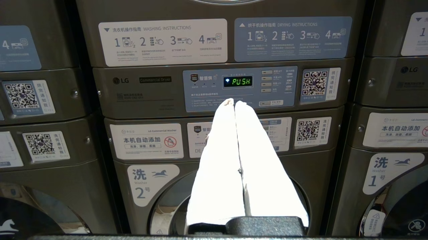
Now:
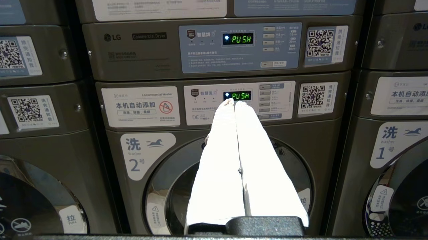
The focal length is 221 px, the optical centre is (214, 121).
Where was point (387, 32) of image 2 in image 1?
[377, 73]
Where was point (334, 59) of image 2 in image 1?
[328, 97]
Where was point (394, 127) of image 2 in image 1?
[385, 157]
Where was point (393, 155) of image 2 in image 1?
[384, 183]
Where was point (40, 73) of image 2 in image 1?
[53, 112]
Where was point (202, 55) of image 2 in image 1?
[204, 96]
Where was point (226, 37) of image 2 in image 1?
[227, 80]
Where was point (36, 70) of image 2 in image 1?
[50, 109]
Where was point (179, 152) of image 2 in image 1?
[182, 180]
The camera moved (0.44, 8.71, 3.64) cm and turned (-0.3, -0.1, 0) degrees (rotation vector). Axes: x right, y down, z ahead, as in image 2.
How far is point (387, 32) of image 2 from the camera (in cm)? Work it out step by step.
In image 1: (377, 73)
Lens distortion: small
Corrected for the turn = (377, 73) rotated by (0.3, 0.1, 0) degrees = (378, 72)
Parallax in y = 72 - 32 = 40 px
Pixels from centre = 72 - 121 = -49 px
Depth = (focal length × move down - pixels from centre × move ahead) / parallax = (221 × 8.71 - (-49) × 3.64) / 40 = (1924.91 - (-178.36)) / 40 = 2103.27 / 40 = 52.6 cm
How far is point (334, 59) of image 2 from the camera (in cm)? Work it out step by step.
In image 1: (328, 97)
Lens distortion: small
Corrected for the turn = (328, 97) rotated by (0.3, 0.1, 0) degrees = (329, 96)
Parallax in y = 96 - 59 = 37 px
Pixels from centre = 96 - 121 = -25 px
Depth = (focal length × move down - pixels from centre × move ahead) / parallax = (221 × 8.71 - (-25) × 3.64) / 37 = (1924.91 - (-91)) / 37 = 2015.91 / 37 = 54.5 cm
